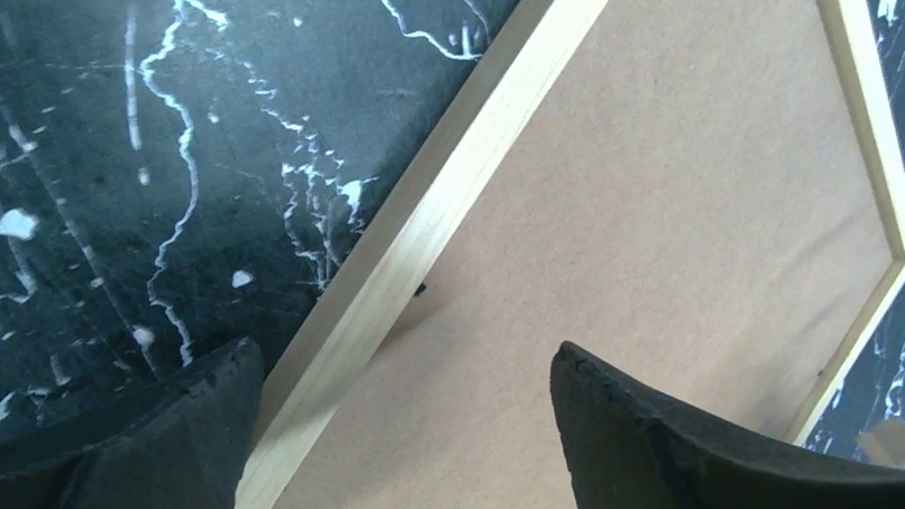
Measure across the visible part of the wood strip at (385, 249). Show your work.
True size ≈ 2.0 cm
Edges: (363, 235), (424, 275)
Size in the image = √((424 - 363)² + (275 - 235)²) = 73 px
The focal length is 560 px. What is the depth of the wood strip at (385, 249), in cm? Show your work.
Depth = focal length × true size / size in the image = 560 × 2.0 / 73 = 15.3 cm
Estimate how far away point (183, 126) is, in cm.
12.4
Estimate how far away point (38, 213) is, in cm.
11.5
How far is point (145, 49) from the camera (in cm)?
11.6
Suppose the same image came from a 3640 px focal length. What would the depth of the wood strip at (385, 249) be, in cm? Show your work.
Depth = focal length × true size / size in the image = 3640 × 2.0 / 73 = 99.7 cm
